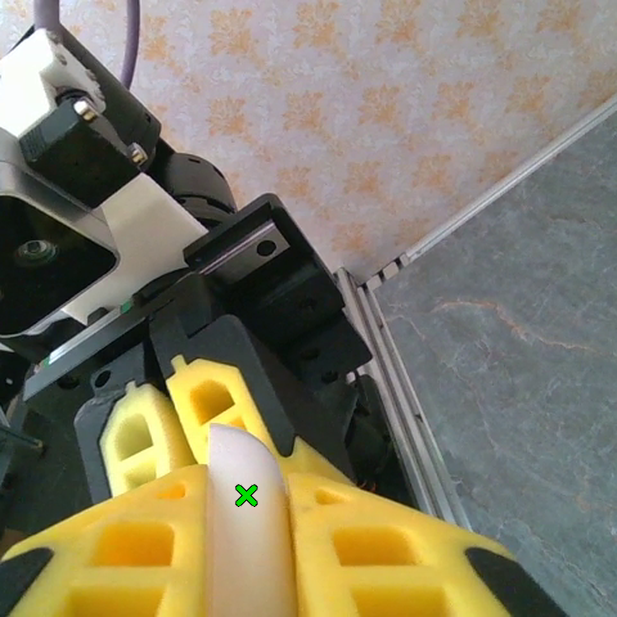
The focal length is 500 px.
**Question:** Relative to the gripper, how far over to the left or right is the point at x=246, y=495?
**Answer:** Left: 0.2 centimeters

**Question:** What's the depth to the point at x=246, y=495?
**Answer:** 8.5 centimeters

